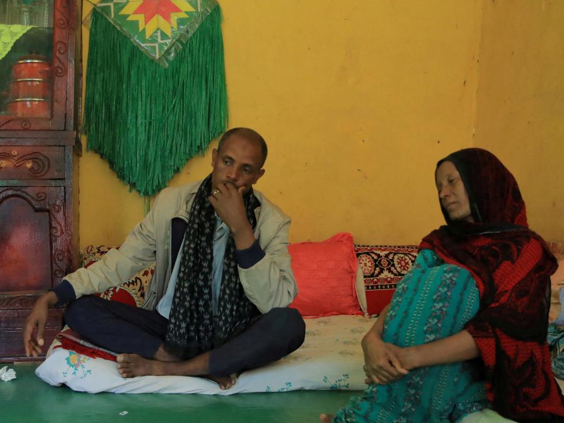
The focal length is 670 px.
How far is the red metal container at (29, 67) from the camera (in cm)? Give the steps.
Opposite edges: (12, 67), (50, 67)
Physical size ≈ 17.2 cm
Size in pixels = 50 − 12 = 38 px
Distance from the camera = focal length × physical size ÷ size in pixels = 670 × 17.2 ÷ 38 = 303.3 cm
